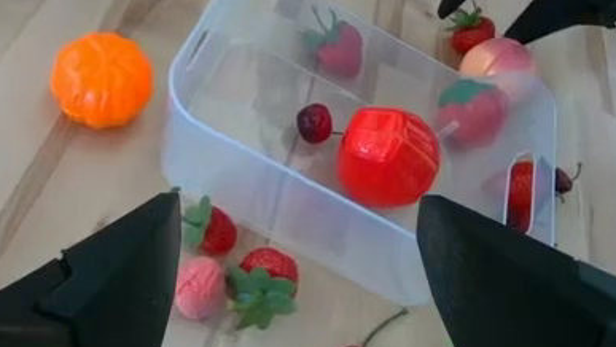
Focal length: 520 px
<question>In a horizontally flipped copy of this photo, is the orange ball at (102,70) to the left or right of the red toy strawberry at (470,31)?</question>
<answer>Right.</answer>
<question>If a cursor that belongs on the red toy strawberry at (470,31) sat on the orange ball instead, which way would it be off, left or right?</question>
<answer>Left.</answer>
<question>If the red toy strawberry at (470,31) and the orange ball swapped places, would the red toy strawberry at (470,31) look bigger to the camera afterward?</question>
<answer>Yes.</answer>
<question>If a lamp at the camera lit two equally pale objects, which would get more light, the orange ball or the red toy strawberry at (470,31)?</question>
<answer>The orange ball.</answer>
